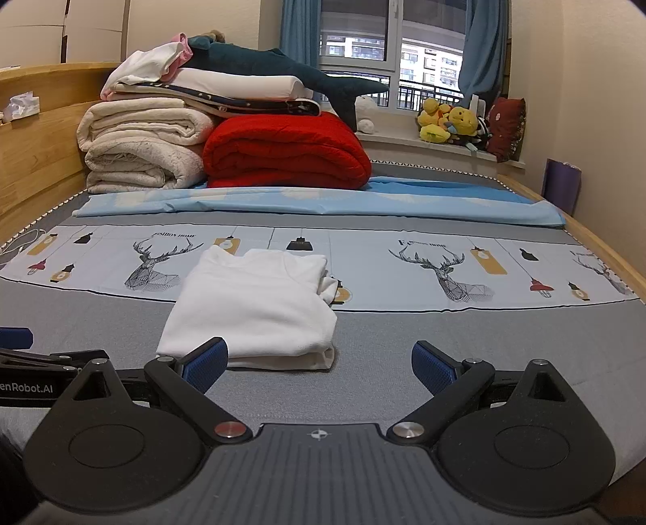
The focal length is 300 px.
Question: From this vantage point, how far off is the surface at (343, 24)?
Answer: Seen from the camera, the surface at (343, 24) lies at a depth of 169.4 cm.

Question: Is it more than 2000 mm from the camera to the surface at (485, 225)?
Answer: No

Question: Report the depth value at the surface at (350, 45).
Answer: Relative to the camera, the surface at (350, 45) sits at a depth of 179.4 cm.

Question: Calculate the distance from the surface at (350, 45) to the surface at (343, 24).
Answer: A straight line from the surface at (350, 45) to the surface at (343, 24) would be 19.2 cm long.

